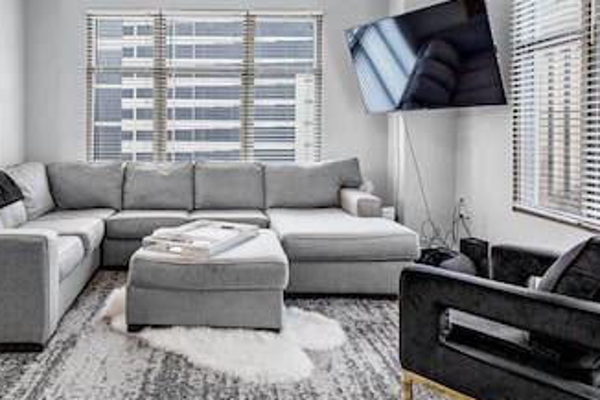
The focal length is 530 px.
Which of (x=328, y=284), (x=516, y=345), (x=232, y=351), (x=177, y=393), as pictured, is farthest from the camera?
(x=328, y=284)

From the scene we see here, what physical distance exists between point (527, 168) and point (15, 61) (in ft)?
13.6

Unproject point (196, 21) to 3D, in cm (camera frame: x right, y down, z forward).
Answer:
(-98, -168, 470)

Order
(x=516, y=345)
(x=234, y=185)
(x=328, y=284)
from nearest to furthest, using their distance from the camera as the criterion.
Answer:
(x=516, y=345) < (x=328, y=284) < (x=234, y=185)

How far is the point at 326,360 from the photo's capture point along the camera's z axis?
2728mm

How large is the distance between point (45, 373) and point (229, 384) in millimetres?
849

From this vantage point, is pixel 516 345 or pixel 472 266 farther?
pixel 472 266

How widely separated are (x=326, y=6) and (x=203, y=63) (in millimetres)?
1276

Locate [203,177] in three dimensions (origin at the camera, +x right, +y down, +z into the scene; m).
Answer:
(-0.85, -0.20, 4.50)

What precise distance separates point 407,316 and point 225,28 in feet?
11.6

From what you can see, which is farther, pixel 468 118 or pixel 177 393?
pixel 468 118

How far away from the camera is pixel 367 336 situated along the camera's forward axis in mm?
3067

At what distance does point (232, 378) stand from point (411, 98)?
2.61 m

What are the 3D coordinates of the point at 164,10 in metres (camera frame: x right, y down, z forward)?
(-1.26, -1.77, 4.59)

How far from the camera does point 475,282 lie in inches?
73.9

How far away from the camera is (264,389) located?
2.38 metres

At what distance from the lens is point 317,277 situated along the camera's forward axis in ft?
11.8

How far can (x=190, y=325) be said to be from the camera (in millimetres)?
2931

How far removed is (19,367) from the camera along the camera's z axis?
241 cm

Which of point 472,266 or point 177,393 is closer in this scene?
point 177,393

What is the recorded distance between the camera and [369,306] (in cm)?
354

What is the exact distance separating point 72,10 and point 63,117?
1009 millimetres

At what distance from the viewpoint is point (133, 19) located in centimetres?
459
